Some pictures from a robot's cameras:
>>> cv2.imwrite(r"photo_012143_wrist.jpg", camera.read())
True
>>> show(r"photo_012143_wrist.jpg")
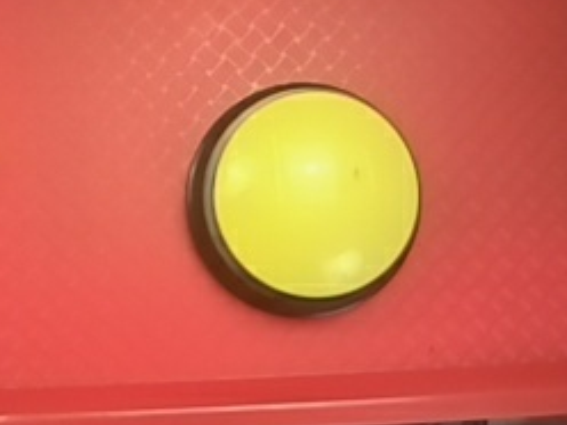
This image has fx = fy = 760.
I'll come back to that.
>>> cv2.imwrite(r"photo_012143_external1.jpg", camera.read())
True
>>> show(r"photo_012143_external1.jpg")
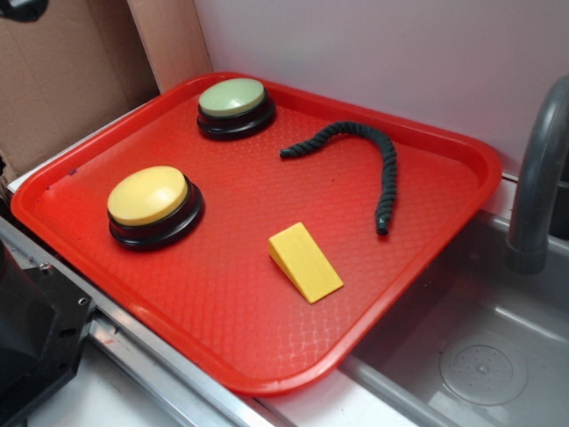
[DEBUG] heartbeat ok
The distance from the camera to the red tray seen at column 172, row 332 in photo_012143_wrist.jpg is 30.3 cm.
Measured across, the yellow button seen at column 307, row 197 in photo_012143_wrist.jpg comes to 7.7 cm.
